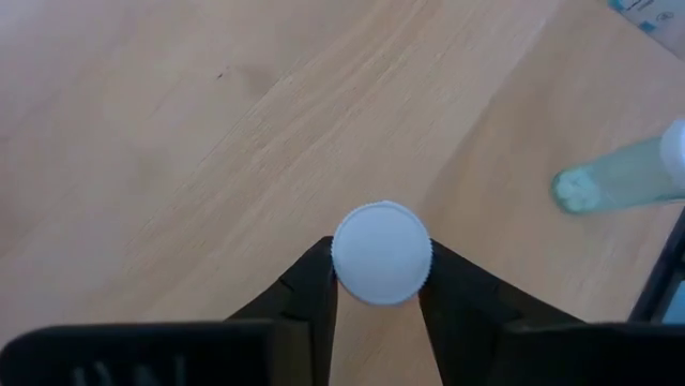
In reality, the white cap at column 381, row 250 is 3 centimeters wide.
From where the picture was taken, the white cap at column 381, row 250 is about 9 centimeters away.
